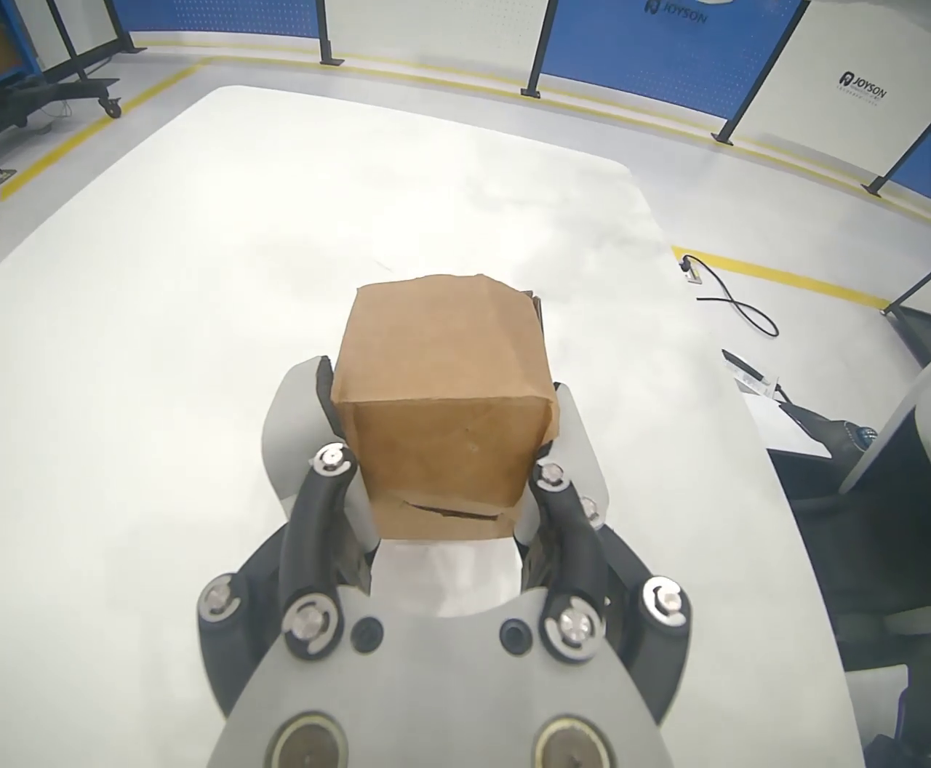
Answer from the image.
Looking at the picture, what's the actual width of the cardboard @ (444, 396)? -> My estimate is 6.1 centimeters.
